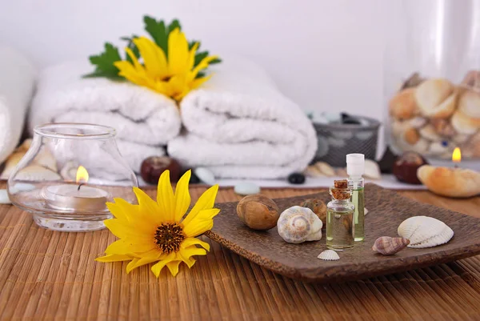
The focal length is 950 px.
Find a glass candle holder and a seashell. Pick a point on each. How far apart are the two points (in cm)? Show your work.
Glass candle holder: pixel (71, 176), depth ≈ 60.3 cm
Seashell: pixel (425, 231), depth ≈ 52.4 cm
Gap in the image plane ≈ 21.2 cm
Depth gap = 60.3 - 52.4 = 7.9 cm
Total distance = √(gap in the image plane² + depth gap²) = √(21.2² + 7.9²) = 22.6 cm
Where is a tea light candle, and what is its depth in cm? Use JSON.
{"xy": [76, 195], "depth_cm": 58.1}
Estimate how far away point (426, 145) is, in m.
0.798
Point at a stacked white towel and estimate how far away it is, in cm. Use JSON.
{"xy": [108, 110], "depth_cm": 74.9}
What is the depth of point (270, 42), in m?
0.983
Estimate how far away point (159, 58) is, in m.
0.763
